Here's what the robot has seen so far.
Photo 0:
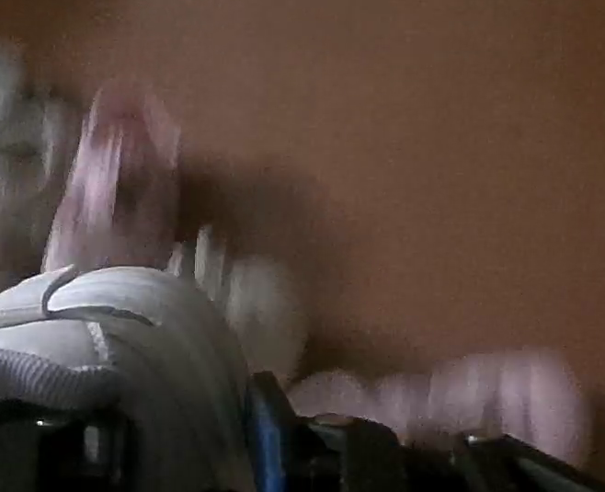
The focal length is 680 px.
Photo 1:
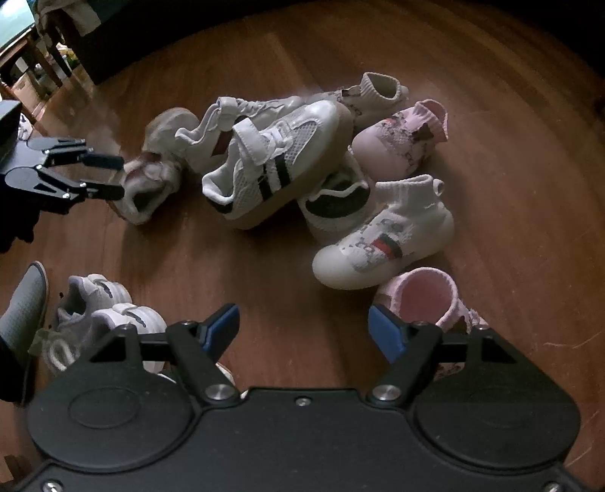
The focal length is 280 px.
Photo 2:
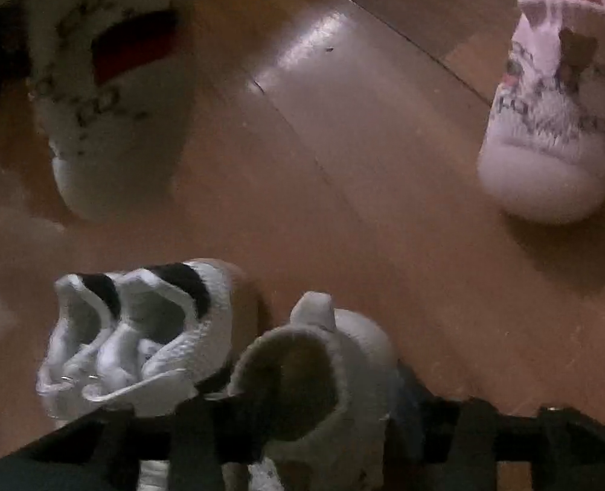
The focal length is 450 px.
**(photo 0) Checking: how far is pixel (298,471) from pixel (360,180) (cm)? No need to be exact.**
29

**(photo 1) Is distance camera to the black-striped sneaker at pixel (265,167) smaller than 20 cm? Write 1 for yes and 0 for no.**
0

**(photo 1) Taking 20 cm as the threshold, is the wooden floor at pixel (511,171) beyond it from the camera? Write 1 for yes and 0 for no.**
1

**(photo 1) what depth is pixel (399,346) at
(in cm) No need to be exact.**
9

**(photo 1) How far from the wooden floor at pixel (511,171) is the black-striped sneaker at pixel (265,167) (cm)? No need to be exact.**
31

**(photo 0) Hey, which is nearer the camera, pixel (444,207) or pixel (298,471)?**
pixel (298,471)

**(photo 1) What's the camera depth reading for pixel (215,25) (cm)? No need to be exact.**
62

